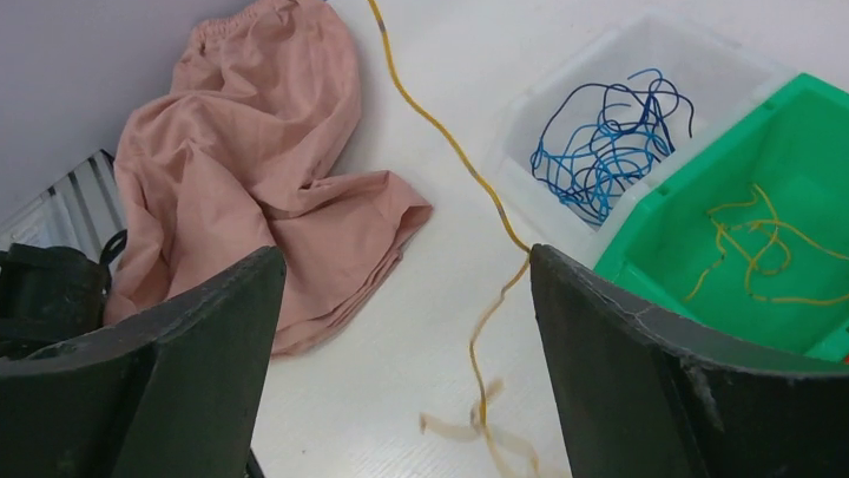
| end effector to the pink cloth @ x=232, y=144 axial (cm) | 28.0 |
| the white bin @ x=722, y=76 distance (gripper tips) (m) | 0.330 |
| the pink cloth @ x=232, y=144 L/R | left |
